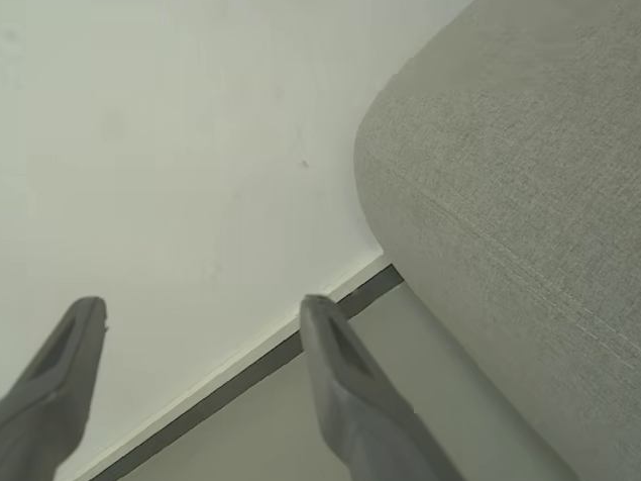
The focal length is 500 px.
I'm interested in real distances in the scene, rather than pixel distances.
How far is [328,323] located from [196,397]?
0.725m

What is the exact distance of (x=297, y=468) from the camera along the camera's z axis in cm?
65.0

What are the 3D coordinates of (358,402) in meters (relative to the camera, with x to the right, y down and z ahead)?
(0.007, 0.028, 0.084)

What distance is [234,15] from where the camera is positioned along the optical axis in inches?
21.55

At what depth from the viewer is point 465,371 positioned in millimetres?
618

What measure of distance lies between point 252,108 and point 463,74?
0.901 feet

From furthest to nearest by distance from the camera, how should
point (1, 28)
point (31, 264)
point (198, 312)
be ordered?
point (198, 312) → point (31, 264) → point (1, 28)

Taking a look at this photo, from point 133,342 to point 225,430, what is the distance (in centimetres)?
21.9

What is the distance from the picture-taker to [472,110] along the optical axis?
360 mm

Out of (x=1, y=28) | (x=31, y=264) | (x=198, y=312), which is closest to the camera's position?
(x=1, y=28)

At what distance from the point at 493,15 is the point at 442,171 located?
14.2 cm

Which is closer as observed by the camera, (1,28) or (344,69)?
(1,28)

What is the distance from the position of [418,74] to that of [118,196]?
1.215 ft

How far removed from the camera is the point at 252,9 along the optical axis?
550 millimetres

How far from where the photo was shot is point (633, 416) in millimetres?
220

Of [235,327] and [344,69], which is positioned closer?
[344,69]

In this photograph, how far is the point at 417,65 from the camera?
17.96 inches

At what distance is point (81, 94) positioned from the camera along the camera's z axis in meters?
0.533

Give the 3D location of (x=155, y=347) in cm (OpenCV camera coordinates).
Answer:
(-24.8, 16.0, 70.7)

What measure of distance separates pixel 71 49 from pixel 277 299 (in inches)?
16.41

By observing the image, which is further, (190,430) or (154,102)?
(190,430)

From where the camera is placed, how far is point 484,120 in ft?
1.141

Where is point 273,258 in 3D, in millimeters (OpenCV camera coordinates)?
(-66, 24, 690)
